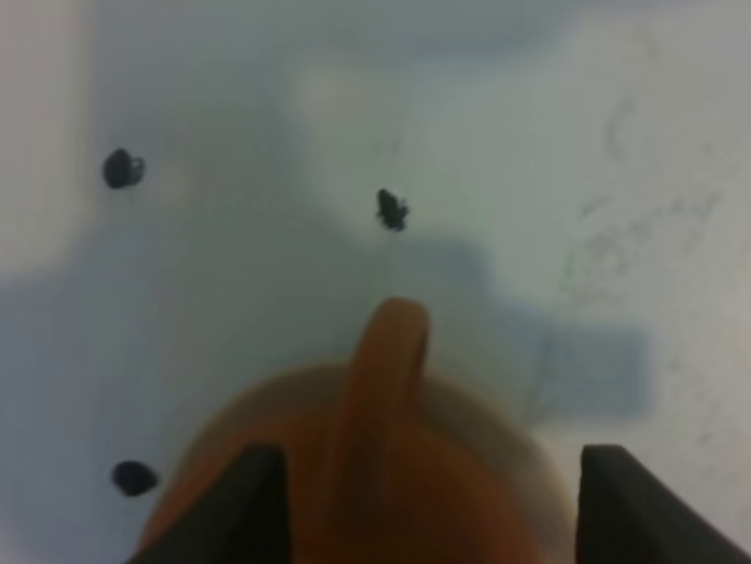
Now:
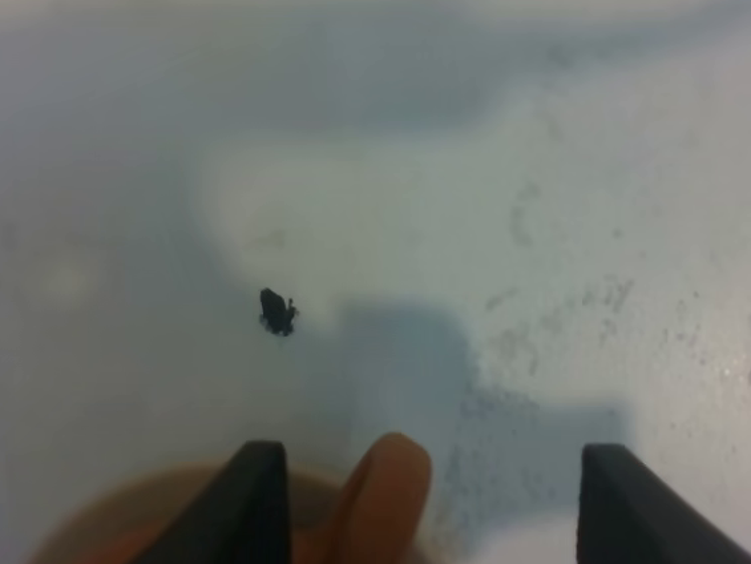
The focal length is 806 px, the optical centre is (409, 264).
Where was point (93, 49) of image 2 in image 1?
out of view
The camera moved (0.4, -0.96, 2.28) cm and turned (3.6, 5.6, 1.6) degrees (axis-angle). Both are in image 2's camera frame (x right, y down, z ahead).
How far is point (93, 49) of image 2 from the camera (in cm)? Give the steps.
Match in image 1: out of view, so can't triangulate
Estimated depth ≈ 18.9 cm
